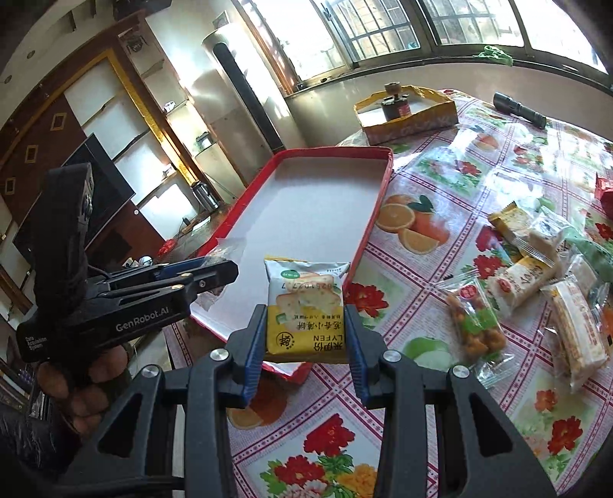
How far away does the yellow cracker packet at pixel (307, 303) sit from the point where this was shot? 0.118 meters.
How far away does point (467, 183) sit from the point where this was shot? 0.252 meters.
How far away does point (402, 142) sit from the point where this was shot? 0.341 meters.
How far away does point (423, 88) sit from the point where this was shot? 0.414 meters.
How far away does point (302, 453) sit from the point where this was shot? 0.137 meters.
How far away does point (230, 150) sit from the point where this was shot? 1.928 meters.
